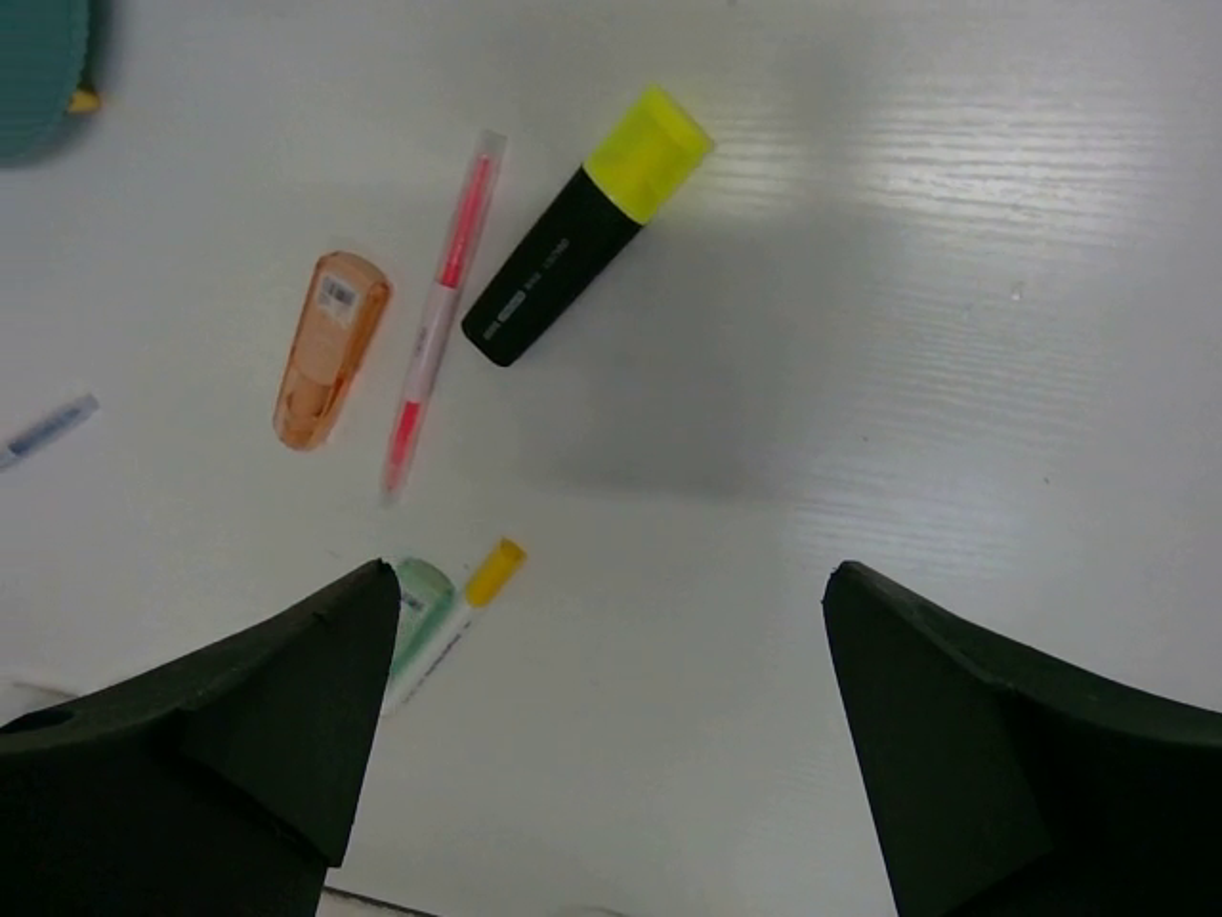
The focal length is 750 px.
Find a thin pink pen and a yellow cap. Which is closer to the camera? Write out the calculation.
Thin pink pen: pixel (485, 163), depth ≈ 25.3 cm
Yellow cap: pixel (655, 148), depth ≈ 22.6 cm
Compare the depths: 22.6 < 25.3
Closer: yellow cap
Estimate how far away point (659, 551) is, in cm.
29.7
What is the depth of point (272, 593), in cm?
35.3
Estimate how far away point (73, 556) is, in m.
0.374
